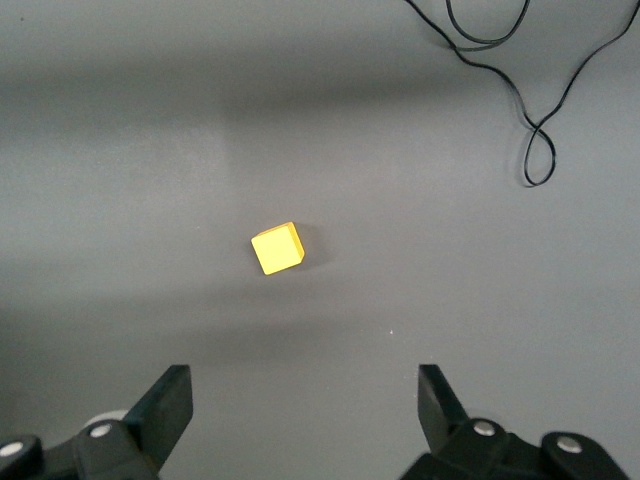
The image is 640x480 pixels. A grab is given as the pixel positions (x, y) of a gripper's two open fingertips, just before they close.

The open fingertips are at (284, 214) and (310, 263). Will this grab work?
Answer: Yes

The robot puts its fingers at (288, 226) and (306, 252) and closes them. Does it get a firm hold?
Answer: No

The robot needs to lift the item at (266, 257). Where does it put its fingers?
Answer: [[266, 219], [293, 273]]

